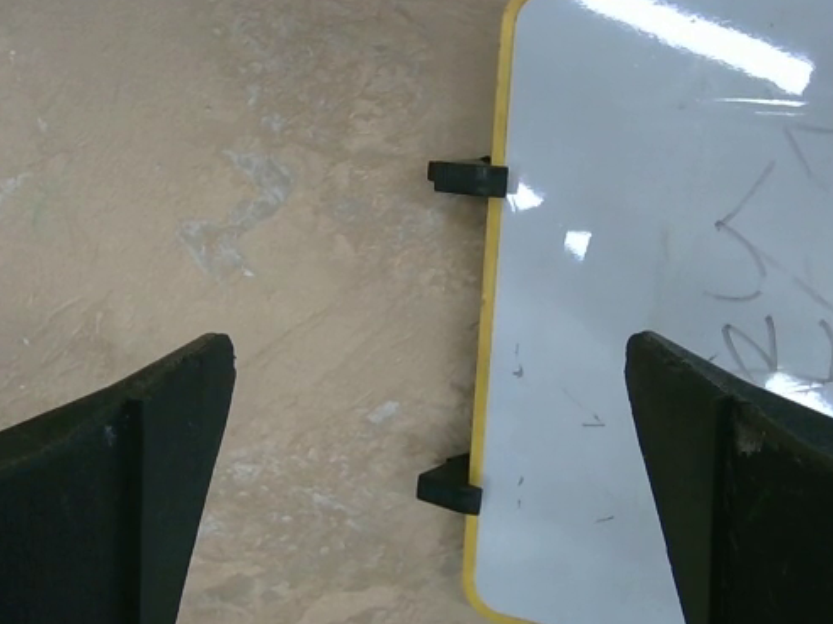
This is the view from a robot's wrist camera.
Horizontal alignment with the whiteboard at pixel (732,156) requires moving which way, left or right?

right

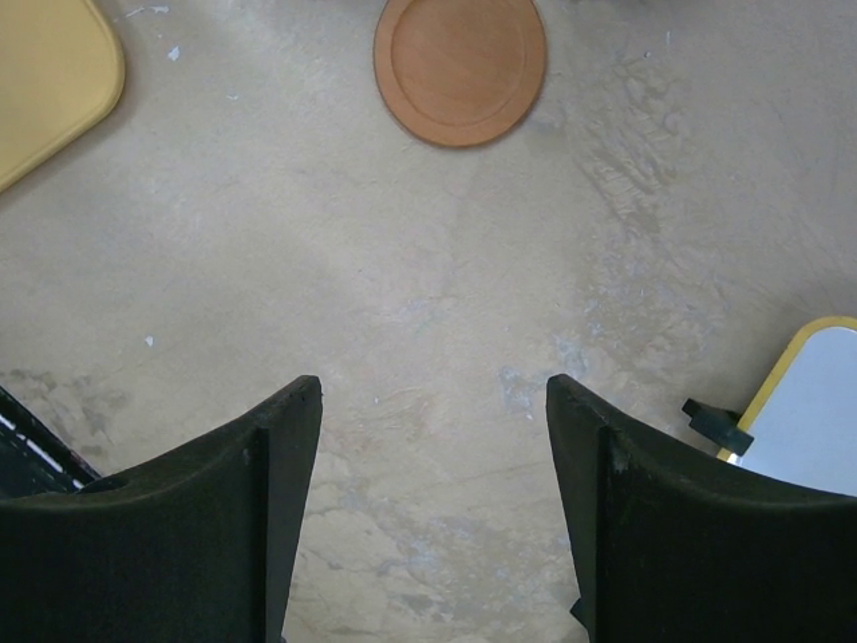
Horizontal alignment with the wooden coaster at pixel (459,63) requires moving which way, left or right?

right

